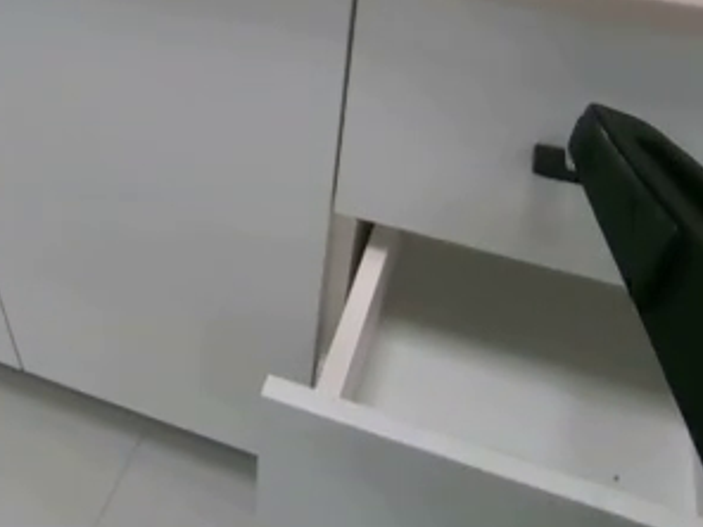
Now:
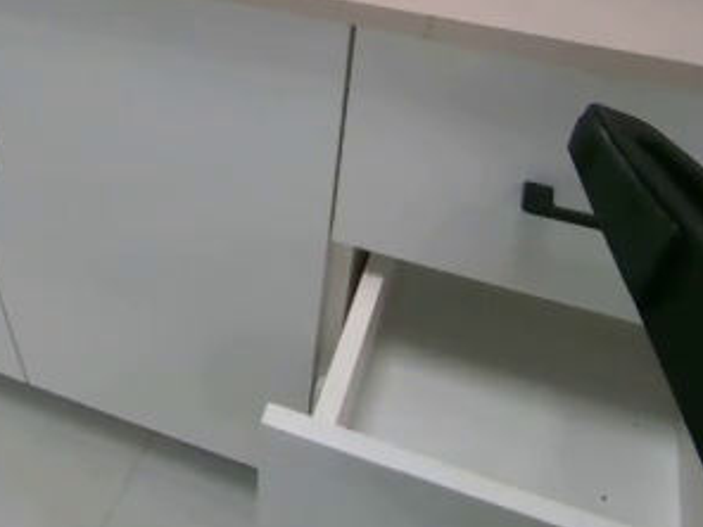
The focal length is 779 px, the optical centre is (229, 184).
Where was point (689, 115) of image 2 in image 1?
out of view
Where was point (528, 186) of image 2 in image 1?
[538, 149]
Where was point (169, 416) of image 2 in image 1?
[168, 401]
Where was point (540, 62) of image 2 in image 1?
[552, 14]
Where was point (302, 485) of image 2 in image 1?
[305, 461]
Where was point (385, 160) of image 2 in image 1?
[390, 123]
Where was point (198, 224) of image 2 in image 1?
[196, 197]
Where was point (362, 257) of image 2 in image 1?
[365, 229]
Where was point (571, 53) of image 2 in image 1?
[585, 1]
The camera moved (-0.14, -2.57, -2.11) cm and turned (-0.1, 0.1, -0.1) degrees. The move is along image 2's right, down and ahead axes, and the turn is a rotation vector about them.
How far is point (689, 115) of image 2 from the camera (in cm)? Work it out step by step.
Same point in image 1: out of view, so can't triangulate
Estimated depth ≈ 45.6 cm
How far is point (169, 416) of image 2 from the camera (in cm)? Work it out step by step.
Same point in image 1: (168, 401)
Lens distortion: small
Corrected for the turn = (168, 401) rotated by (0.1, -0.1, 0.1) degrees = (166, 399)
Disparity in y = 399 - 416 = -17 px
Pixels from centre = 399 - 184 = 215 px
Depth = (focal length × move down - pixels from centre × move ahead) / disparity = (779 × (-2.57) - 215 × (-2.11)) / (-17) = (-2002.03 - (-453.65)) / (-17) = -1548.38 / (-17) = 91.1 cm
